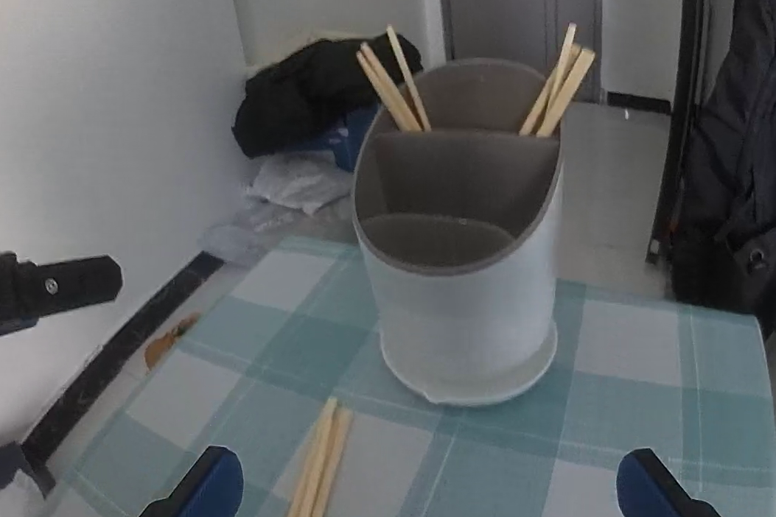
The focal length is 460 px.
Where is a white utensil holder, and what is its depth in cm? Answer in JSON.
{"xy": [466, 280], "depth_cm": 20.5}
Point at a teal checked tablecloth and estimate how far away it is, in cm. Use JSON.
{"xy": [581, 484], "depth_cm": 22.6}
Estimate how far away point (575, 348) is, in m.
0.302
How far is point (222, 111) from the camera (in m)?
1.067
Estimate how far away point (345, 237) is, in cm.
114.2
